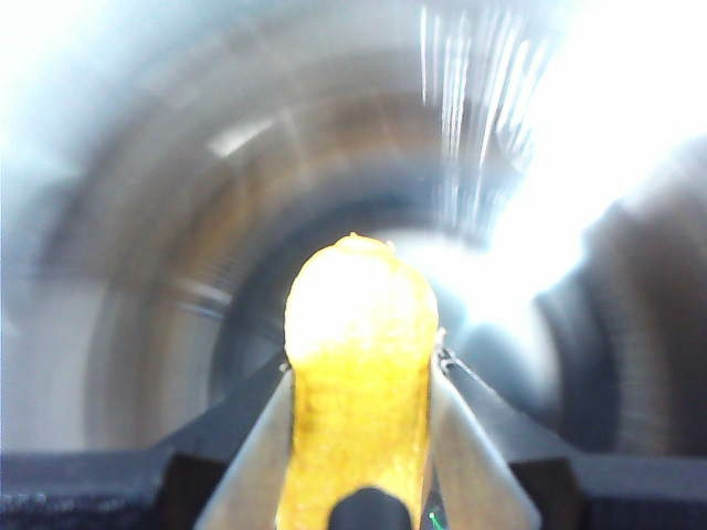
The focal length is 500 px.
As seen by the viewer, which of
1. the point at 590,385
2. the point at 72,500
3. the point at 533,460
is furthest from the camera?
the point at 590,385

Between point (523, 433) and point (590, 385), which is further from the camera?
point (590, 385)

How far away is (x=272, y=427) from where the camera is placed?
102 mm

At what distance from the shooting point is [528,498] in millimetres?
79

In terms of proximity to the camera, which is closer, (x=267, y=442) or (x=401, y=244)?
(x=267, y=442)

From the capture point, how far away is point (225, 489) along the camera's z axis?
86mm

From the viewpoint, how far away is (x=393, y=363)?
0.12m

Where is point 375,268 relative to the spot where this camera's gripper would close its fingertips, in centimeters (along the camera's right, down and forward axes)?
(0.3, -2.5, -1.6)

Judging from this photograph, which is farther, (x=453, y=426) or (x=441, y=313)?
(x=441, y=313)

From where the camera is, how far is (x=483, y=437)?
92 millimetres

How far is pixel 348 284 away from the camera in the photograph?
4.59 inches

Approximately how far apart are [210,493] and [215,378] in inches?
6.15

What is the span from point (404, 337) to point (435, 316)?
0.01 m

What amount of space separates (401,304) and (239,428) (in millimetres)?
46

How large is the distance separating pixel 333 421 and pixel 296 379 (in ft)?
0.04

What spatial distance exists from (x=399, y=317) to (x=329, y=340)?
0.02 m

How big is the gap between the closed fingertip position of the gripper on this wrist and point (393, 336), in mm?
22

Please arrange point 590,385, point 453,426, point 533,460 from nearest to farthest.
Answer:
point 533,460
point 453,426
point 590,385

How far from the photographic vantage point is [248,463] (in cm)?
9.2

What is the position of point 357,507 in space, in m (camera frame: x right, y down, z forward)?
(-0.001, 0.055, 0.112)

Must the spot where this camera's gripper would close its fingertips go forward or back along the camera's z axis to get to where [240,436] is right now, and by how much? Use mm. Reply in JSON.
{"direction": "back", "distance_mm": 46}

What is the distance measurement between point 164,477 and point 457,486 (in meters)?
0.07

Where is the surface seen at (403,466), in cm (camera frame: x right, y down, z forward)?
(1.0, 4.7, 11.6)

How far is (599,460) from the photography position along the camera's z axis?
63mm

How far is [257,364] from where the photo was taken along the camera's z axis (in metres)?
0.24

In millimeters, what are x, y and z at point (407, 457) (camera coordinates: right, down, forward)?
(10, 45, 116)

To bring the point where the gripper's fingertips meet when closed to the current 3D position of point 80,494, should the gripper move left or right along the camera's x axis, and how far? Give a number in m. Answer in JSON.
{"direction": "left", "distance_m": 0.029}
